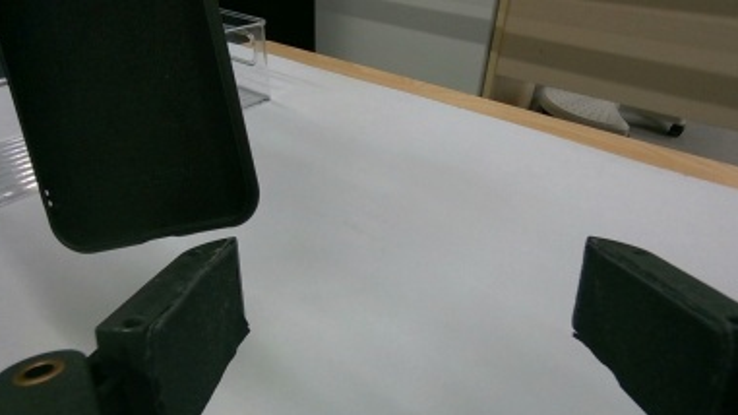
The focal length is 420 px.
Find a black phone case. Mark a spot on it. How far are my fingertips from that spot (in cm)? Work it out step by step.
Where the fingertips would meet: at (406, 256), depth ≈ 11.2 cm
Black phone case: at (119, 63), depth ≈ 14.1 cm
Forward = object depth − fingertip depth = 14.1 − 11.2 = 2.9 cm
Right of the fingertips ≈ -9.5 cm
Down from the fingertips ≈ -6.4 cm
Straight-line distance = √(forward² + right² + down²) = √(2.9² + (-9.5)² + (-6.4)²) = 11.8 cm
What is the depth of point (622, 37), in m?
1.172
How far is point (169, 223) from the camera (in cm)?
15.1
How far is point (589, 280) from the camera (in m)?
0.090
